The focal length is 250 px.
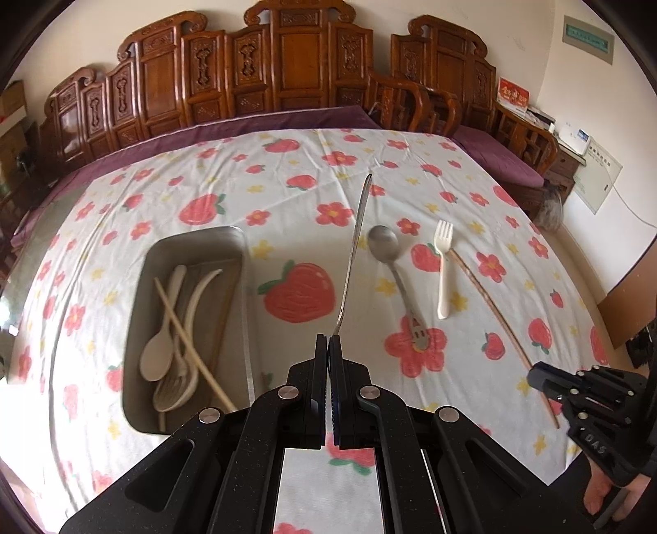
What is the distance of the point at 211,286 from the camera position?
271 millimetres

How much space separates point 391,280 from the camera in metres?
0.289

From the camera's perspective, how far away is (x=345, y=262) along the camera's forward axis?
0.303 m

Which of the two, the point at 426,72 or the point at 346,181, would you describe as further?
the point at 426,72

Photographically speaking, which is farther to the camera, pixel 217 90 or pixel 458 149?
pixel 217 90

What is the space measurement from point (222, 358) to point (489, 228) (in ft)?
1.443

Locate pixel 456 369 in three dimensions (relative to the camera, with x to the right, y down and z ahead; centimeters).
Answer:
(13.3, 9.3, 22.6)

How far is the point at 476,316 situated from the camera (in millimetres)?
265

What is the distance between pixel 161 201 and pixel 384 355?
1.451 feet

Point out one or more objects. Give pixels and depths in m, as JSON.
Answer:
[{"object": "thin metal utensil", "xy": [352, 254], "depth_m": 0.307}, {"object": "grey tray", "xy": [193, 251], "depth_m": 0.268}, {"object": "pale chopstick", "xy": [199, 363], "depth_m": 0.198}, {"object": "cream spoon", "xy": [158, 357], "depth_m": 0.194}, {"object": "worktop", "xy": [288, 185], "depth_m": 0.396}]

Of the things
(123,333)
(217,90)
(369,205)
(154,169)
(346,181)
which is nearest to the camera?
(123,333)

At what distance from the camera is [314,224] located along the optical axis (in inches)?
13.42

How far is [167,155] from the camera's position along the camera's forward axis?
492mm

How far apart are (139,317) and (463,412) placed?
0.333m

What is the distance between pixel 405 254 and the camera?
0.316 metres

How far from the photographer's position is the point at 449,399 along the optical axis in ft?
0.680

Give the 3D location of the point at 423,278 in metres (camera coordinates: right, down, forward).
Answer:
(0.116, -0.002, 0.294)

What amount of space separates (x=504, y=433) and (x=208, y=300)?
0.357 metres
